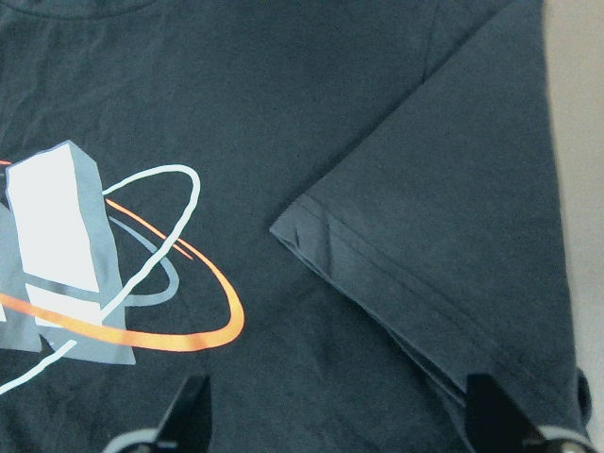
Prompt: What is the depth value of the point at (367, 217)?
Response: 20.2 cm

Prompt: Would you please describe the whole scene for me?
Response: A dark garment with a sleeve folded over its body fills most of the view, with a pale surface showing along the right side. On the left, the fabric carries a print of white and grey block shapes with curved orange, white and grey lines. The dark tips of a gripper appear at the bottom edge.

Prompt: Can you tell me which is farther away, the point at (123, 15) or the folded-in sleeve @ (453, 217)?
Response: the point at (123, 15)

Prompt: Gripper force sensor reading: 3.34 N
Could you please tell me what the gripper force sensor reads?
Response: The gripper force sensor reads 3.34 N.

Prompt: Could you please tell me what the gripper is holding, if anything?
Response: The gripper does not appear to be holding anything, as its fingers are apart with nothing gripped between them.

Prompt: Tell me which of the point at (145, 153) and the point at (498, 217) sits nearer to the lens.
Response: the point at (498, 217)

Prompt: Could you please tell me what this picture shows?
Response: The picture shows a close view of a dark T-shirt with a printed design, lying on a light surface with a sleeve folded inward.

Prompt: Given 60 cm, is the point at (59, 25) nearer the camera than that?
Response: yes

